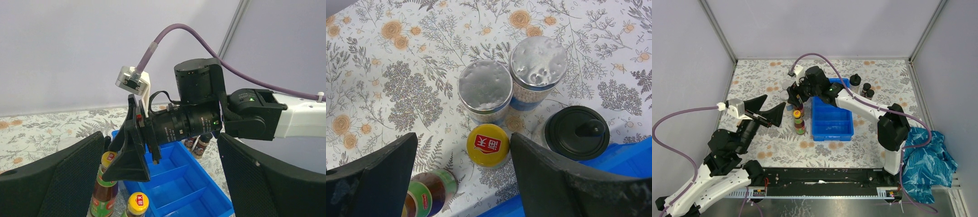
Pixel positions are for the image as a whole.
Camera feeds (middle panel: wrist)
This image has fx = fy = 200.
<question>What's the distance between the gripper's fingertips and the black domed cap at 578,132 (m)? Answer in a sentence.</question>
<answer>The black domed cap at 578,132 is located 0.135 metres from the end effector's fingertips.</answer>
